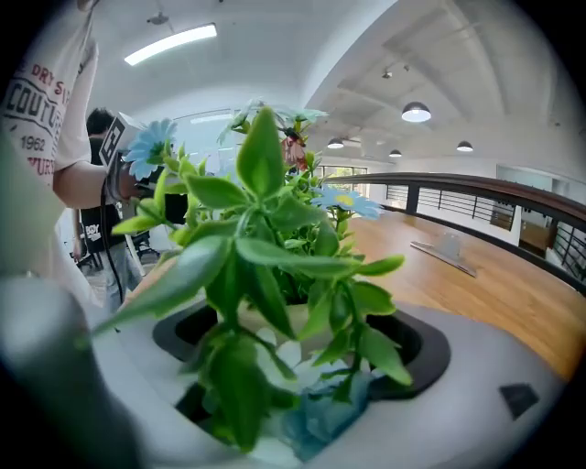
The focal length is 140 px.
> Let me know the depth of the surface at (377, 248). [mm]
About 308 mm.
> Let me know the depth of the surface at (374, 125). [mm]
About 3795 mm.
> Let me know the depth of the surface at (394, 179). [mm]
About 708 mm.
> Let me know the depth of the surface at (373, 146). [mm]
About 4296 mm.
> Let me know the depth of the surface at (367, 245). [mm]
About 332 mm.
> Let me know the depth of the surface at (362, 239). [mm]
About 366 mm.
